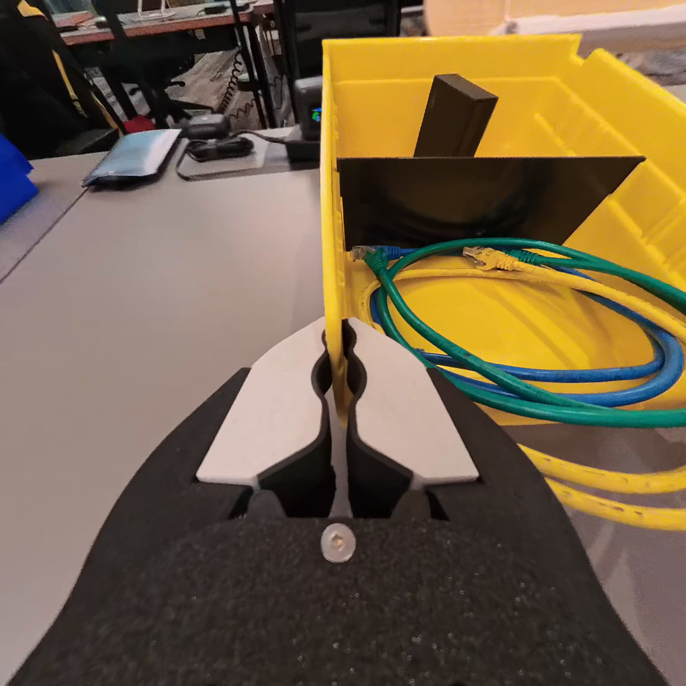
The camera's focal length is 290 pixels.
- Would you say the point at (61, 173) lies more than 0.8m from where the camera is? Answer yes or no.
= no
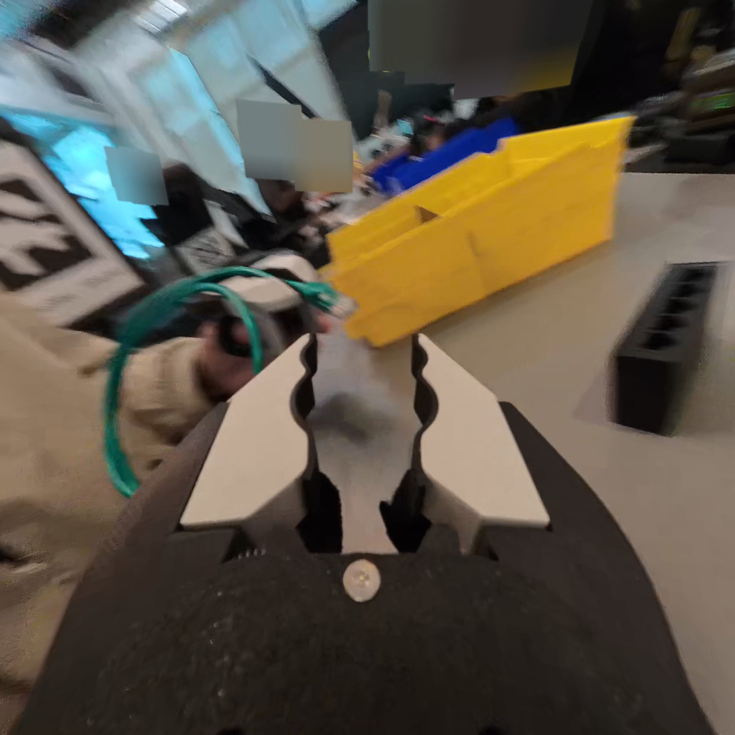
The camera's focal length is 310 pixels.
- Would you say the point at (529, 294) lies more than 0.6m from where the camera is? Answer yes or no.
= no
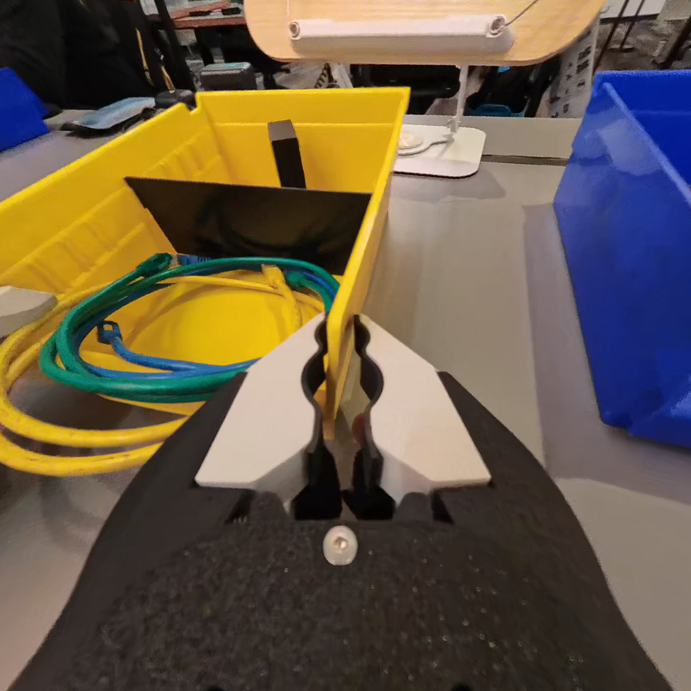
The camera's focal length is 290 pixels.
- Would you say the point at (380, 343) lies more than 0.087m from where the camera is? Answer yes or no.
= yes
